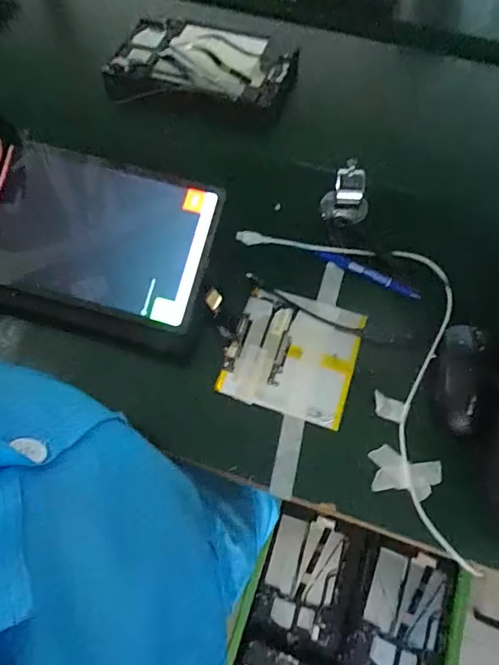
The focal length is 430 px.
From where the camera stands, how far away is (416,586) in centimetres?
78.5

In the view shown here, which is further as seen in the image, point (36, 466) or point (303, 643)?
point (303, 643)

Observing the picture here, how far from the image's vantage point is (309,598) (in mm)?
801

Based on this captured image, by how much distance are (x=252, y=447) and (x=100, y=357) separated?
0.611ft

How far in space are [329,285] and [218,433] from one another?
199 millimetres

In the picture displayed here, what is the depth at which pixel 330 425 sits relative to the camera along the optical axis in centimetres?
40.6

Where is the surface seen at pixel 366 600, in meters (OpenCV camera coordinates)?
(0.222, 0.507, 0.786)

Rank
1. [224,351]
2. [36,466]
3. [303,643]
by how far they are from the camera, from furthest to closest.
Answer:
[303,643], [224,351], [36,466]

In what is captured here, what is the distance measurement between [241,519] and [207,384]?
205mm

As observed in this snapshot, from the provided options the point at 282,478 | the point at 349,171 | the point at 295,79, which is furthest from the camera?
the point at 295,79

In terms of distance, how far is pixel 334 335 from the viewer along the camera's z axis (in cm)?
44.5

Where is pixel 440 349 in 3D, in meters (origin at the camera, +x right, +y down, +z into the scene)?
(0.193, 0.018, 0.431)

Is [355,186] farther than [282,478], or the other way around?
[355,186]

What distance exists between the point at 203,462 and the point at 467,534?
239 millimetres

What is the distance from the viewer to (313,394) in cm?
41.3

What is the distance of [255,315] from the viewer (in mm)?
454

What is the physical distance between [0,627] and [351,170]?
18.89 inches

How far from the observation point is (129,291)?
17.19 inches

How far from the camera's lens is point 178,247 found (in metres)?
0.44

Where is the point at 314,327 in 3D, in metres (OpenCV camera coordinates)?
(0.068, -0.004, 0.450)

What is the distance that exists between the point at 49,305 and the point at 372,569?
750mm

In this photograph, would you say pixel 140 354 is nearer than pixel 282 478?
No

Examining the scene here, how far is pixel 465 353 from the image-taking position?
41.7cm
